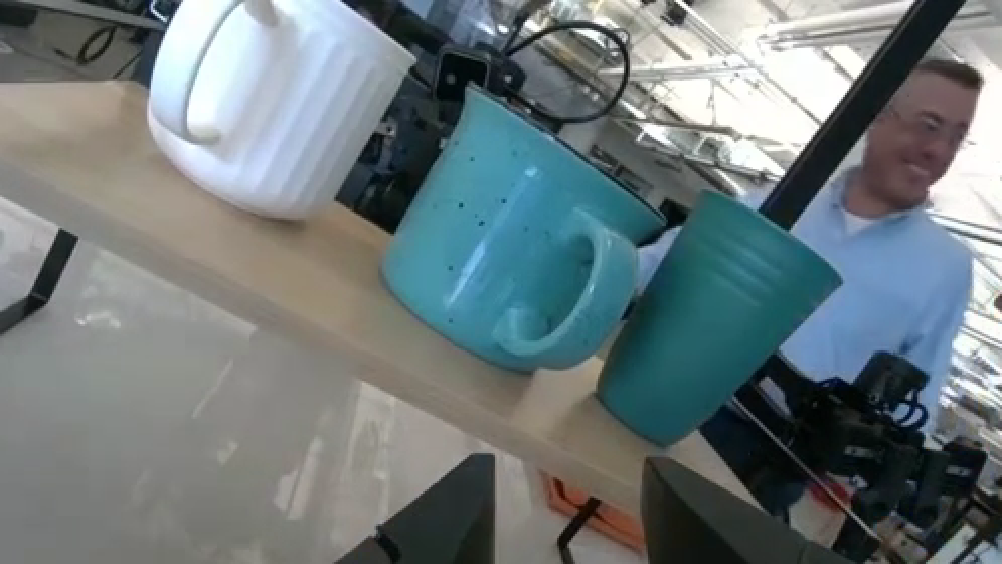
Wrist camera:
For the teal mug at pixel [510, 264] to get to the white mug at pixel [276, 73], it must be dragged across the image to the left.
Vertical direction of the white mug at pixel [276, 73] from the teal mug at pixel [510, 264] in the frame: up
